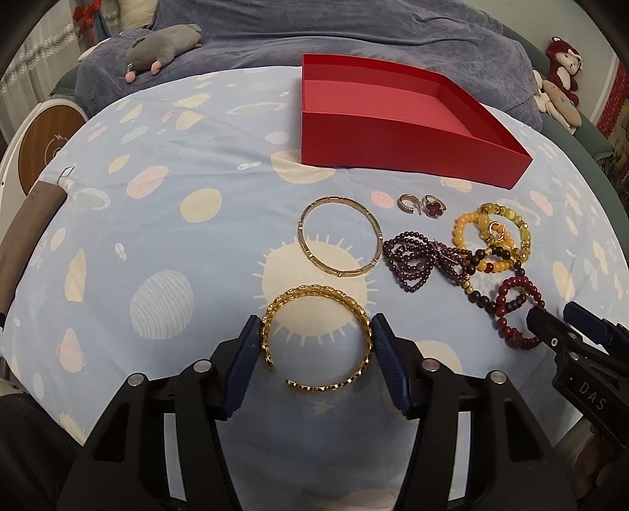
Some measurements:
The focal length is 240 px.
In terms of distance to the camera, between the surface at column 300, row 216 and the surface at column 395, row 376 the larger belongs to the surface at column 300, row 216.
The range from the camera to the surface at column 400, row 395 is 70 mm.
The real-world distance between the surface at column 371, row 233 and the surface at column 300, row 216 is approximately 50 mm.
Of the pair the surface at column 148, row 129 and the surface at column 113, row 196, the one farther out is the surface at column 148, row 129.
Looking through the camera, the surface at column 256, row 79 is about 318 mm away.
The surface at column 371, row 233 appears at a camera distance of 160 mm.
